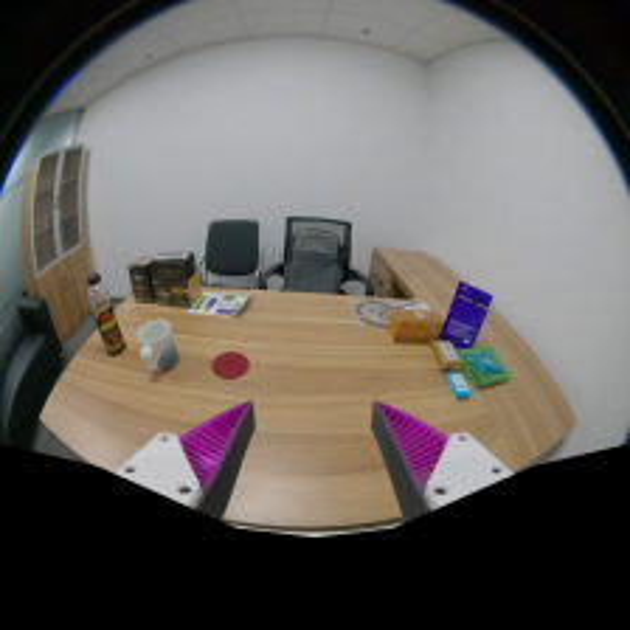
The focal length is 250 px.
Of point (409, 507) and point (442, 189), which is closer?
point (409, 507)

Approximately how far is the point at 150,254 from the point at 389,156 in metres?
2.184

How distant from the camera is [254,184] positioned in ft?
5.297

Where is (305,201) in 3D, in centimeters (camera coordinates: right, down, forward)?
(-8.6, -84.6, 171.4)

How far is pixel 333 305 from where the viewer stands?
0.840 meters

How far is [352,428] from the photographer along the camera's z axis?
430mm

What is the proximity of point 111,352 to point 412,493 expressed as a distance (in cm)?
72.2

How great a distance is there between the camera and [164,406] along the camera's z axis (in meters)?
0.407

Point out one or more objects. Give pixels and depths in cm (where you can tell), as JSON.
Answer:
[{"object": "small clear cup", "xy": [158, 347]}, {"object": "teal packet", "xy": [485, 369], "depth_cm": 54.9}, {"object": "dark bottle", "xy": [111, 327], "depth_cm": 46.0}, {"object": "wooden counter", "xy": [310, 395], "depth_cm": 49.8}, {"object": "purple box", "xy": [468, 313], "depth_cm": 64.1}, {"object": "red coaster", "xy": [232, 364], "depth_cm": 54.4}]

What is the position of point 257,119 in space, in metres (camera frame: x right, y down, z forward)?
(-0.437, -1.433, 1.339)

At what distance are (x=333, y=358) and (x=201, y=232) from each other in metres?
1.700

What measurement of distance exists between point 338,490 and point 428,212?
75.02 inches

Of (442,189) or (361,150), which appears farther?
(361,150)

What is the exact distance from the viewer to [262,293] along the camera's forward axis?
86.3 cm

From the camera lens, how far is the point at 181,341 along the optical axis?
58.7 cm

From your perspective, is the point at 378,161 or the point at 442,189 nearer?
the point at 442,189

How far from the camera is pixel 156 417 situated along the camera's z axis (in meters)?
0.379

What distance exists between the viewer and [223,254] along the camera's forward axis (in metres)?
1.593
